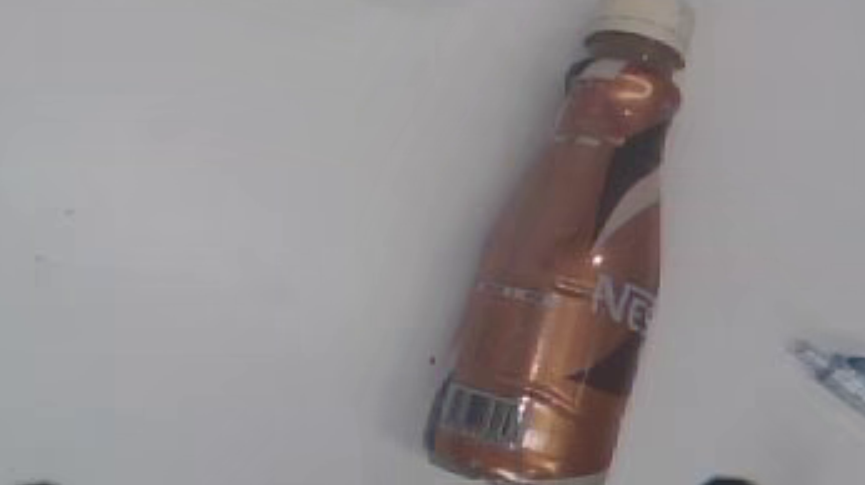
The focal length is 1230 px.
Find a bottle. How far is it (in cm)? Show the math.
Pixel: (531, 401)
Edge pixels: (504, 214), (659, 263)
Size in the image = sqrt((659 - 504)^2 + (263 - 214)^2) = 163 px
Physical size ≈ 4.9 cm
Distance = focal length * physical size / size in the image = 1230 * 4.9 / 163 = 37.0 cm
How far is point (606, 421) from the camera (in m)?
0.37
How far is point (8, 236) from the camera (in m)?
0.41
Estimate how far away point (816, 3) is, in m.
0.43
